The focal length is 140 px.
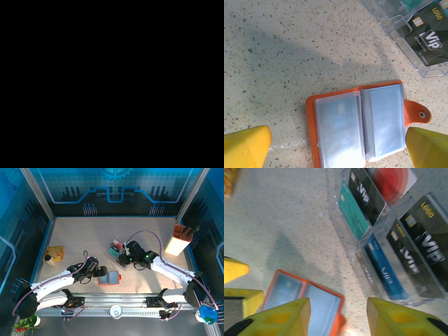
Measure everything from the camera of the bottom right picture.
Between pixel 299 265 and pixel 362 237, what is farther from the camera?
pixel 299 265

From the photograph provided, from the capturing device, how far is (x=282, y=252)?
30.0 cm

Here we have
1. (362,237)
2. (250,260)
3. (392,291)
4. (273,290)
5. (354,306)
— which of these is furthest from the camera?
(250,260)

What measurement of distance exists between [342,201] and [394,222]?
0.100m

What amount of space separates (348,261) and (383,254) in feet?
0.283

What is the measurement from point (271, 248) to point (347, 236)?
0.180 metres

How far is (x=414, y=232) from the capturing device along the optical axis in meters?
0.140

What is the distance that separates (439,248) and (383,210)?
7.2 cm

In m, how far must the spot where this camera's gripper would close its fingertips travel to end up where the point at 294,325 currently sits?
0.037

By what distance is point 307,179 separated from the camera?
1.035ft

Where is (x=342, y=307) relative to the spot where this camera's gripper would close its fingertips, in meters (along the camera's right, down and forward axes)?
(0.008, 0.059, 0.143)

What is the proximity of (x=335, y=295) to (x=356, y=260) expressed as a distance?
0.230 ft

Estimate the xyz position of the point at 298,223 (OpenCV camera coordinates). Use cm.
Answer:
(-8.4, -6.7, 30.0)

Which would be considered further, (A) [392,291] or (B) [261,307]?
(B) [261,307]

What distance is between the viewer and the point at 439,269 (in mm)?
125

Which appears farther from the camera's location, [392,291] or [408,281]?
[408,281]

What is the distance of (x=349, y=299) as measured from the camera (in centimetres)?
23.5

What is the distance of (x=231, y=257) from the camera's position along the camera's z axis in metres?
0.350

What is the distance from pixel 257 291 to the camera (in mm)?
178

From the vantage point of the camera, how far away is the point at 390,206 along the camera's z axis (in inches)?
6.25

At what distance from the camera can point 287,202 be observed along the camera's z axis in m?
0.322

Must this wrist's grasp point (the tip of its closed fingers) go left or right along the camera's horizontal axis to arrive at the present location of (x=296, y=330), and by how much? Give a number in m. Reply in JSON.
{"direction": "left", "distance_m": 0.021}

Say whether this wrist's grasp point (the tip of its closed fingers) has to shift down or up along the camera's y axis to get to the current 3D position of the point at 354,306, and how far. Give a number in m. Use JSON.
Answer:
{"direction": "down", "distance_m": 0.055}

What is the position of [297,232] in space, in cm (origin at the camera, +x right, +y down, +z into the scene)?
(-8.6, -4.5, 29.7)

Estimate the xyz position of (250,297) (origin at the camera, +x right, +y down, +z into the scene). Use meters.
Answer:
(-0.100, 0.051, 0.158)

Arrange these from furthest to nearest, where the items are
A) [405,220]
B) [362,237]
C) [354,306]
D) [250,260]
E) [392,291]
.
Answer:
1. [250,260]
2. [354,306]
3. [362,237]
4. [392,291]
5. [405,220]

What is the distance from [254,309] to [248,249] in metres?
0.216
